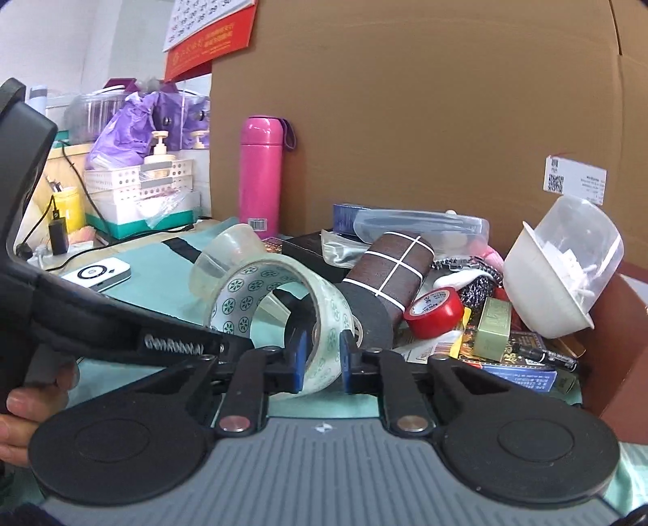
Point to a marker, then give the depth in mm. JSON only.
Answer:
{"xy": [547, 356], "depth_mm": 163}

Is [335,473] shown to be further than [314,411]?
No

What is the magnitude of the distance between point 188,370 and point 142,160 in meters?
0.71

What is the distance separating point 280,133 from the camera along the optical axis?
0.41 m

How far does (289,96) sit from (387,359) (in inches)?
17.12

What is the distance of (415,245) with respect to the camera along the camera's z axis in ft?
0.94

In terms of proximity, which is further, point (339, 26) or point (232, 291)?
point (339, 26)

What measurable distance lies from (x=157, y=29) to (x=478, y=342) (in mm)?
1319

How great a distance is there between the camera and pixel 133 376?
0.595 feet

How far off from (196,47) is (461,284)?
2.195 ft

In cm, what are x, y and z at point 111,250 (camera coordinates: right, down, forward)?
(-34.9, -2.0, 40.3)

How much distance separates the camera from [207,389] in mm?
73

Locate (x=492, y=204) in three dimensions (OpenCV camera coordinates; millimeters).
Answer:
(192, -68, 307)

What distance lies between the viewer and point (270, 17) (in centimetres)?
37.6

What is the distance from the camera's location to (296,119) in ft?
1.37

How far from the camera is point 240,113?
47.4cm

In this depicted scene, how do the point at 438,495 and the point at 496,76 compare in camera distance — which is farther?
the point at 496,76

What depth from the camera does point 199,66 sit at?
0.50m
